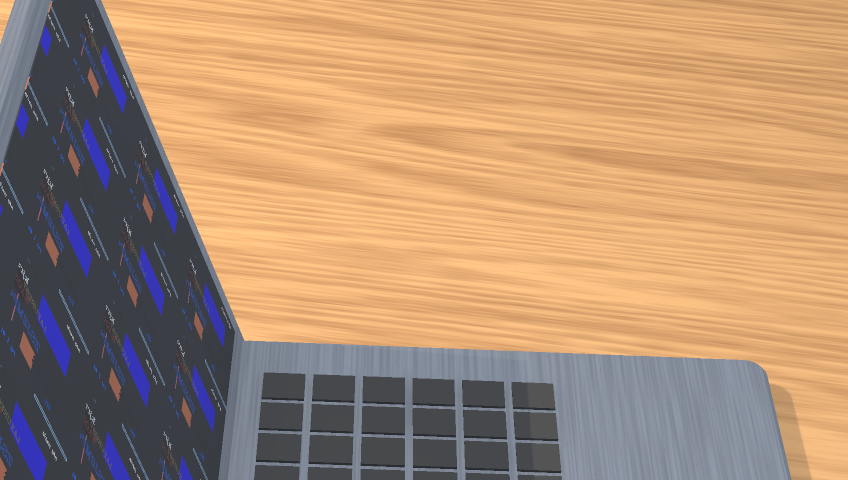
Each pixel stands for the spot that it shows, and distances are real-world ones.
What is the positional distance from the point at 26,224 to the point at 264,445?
19.1 centimetres

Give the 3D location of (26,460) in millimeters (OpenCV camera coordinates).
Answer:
(-107, 59, 603)

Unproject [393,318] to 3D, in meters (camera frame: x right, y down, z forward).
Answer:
(-0.012, 0.032, 0.913)

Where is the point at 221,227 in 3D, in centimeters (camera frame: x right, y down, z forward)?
(-8.7, -0.5, 96.5)

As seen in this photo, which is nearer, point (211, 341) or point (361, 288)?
point (211, 341)

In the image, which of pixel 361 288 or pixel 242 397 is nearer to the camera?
pixel 242 397

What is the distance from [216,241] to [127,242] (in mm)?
206

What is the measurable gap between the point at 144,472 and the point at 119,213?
9.5 cm

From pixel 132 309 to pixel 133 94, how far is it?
0.337 ft

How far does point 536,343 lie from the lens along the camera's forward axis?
0.904 metres

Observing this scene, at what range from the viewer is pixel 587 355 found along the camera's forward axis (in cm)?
87.7

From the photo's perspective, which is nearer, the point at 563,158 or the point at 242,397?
the point at 242,397

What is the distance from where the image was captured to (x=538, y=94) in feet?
3.548

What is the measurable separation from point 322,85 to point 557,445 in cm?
30.9

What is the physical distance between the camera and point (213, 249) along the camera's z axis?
95.0 centimetres

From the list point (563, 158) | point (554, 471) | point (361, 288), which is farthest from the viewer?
point (563, 158)

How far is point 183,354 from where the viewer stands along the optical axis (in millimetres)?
783

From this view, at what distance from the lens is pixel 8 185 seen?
25.42 inches

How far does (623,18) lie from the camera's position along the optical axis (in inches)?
45.50

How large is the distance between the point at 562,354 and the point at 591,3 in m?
0.338

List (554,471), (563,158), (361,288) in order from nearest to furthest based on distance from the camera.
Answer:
(554,471) < (361,288) < (563,158)

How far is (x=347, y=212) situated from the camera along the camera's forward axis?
981 mm

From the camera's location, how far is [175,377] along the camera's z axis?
2.512 ft
